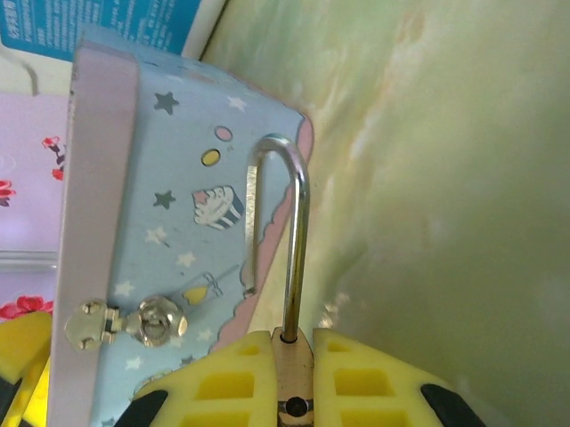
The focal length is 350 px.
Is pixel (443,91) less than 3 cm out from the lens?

nope

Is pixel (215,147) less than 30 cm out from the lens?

yep

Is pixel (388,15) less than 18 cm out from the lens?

yep

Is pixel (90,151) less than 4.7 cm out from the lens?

nope

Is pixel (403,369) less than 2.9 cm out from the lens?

nope

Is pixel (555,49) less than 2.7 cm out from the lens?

nope

